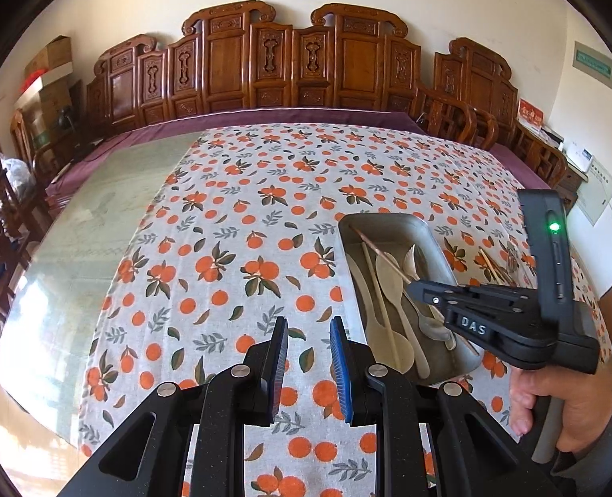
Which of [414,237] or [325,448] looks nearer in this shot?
[325,448]

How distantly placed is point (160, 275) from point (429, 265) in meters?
0.36

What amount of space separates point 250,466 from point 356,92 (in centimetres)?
144.4

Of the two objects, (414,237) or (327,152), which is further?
(327,152)

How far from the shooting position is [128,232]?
1.136ft

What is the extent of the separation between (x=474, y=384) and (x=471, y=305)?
0.15m

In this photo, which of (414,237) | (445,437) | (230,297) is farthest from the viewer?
(414,237)

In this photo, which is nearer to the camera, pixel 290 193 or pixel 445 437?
pixel 445 437

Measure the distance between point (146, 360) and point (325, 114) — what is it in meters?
1.18

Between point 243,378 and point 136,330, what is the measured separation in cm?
25.2

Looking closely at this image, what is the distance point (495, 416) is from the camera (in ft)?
0.54

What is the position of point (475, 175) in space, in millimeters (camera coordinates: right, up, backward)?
(452, 204, -526)

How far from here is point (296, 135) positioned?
0.59 metres

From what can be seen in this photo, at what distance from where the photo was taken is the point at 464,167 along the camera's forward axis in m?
0.55

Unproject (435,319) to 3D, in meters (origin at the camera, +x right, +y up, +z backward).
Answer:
(0.150, -0.081, -0.248)

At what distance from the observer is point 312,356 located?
231mm

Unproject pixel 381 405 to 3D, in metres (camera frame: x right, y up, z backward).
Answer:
(0.024, -0.050, -0.064)

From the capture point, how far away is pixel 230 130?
625mm

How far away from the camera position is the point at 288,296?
0.28m

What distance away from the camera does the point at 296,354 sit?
9.10 inches

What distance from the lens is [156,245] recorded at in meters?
0.33

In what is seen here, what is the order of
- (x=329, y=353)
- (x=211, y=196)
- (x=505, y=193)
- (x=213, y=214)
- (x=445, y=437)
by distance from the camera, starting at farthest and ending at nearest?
(x=505, y=193) > (x=211, y=196) > (x=213, y=214) > (x=329, y=353) > (x=445, y=437)

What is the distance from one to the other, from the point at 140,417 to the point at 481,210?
57.0 centimetres
